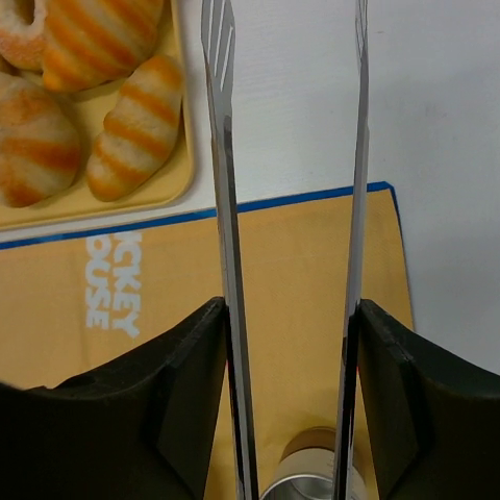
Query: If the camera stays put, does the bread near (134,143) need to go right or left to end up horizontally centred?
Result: right
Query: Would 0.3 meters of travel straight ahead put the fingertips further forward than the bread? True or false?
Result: true
